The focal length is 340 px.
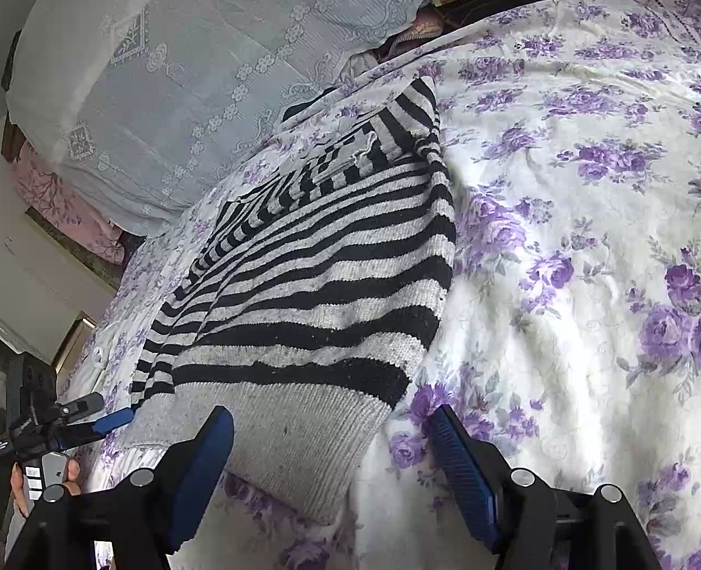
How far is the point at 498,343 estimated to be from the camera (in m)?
0.11

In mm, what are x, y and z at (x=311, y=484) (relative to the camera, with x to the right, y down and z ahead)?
(-14, 76, 111)

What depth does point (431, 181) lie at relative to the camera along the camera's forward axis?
0.649 feet

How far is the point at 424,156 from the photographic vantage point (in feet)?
0.76

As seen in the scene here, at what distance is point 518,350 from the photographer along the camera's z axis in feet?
0.35

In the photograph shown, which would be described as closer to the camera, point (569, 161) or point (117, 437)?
point (569, 161)

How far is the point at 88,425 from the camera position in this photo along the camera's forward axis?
277 mm

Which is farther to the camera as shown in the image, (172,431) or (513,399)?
(172,431)

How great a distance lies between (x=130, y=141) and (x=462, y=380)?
3.724 ft

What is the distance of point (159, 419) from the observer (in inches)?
9.07

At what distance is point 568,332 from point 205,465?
0.13 m

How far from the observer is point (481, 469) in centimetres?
7.3

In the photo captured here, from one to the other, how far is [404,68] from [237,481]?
20.53 inches

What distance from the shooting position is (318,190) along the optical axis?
1.052 feet

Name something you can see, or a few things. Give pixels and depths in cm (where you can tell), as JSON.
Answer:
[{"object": "pale lace-patterned cover", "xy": [202, 63]}, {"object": "bed", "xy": [604, 226], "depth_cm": 11.2}]

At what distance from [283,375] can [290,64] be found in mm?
759

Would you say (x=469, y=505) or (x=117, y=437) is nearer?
(x=469, y=505)

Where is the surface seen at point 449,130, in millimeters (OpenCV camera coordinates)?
(90, -142, 273)
